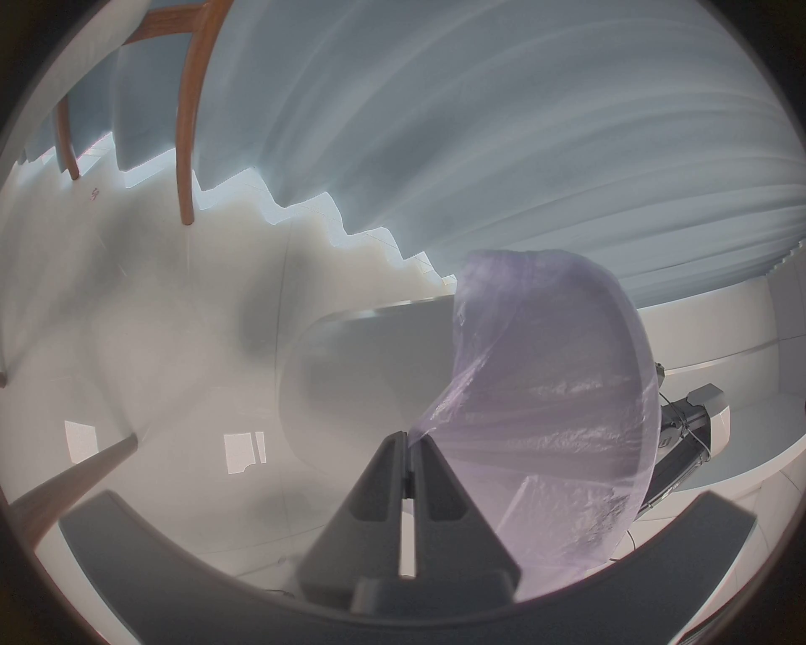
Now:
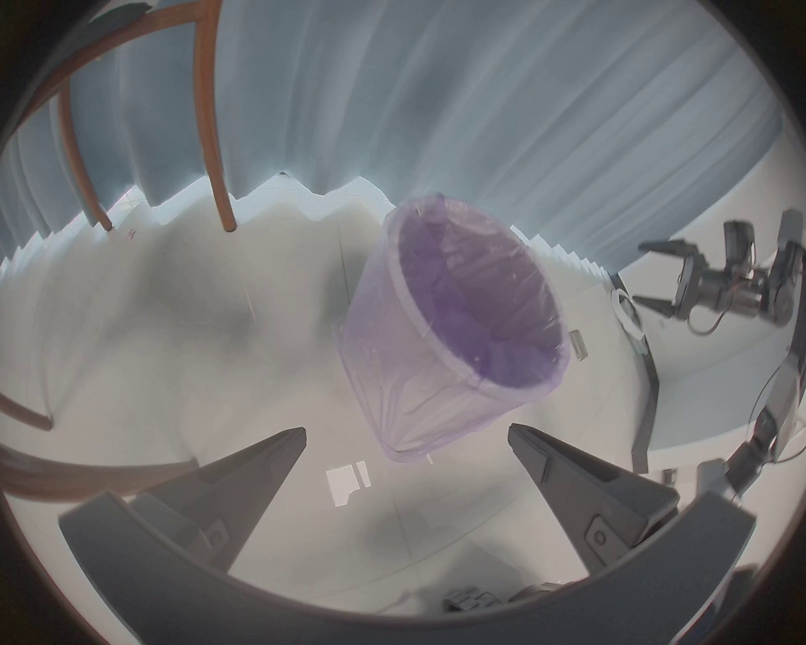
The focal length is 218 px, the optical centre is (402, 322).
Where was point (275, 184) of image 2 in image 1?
[242, 179]
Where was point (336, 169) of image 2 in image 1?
[303, 187]
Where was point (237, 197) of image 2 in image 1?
[202, 188]
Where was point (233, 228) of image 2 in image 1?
[191, 220]
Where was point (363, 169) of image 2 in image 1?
[330, 188]
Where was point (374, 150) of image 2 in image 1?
[346, 177]
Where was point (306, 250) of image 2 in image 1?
[253, 262]
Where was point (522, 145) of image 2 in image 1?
[479, 221]
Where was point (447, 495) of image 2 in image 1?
[324, 485]
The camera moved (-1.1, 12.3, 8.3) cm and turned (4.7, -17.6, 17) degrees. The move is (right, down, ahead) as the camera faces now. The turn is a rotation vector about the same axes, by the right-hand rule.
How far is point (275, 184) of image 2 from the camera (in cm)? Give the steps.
Match in image 1: (242, 179)
Lens distortion: too large to triangulate
Estimated depth ≈ 40.6 cm
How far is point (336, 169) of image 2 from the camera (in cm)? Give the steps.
Match in image 1: (303, 187)
Lens distortion: too large to triangulate
Estimated depth ≈ 38.7 cm
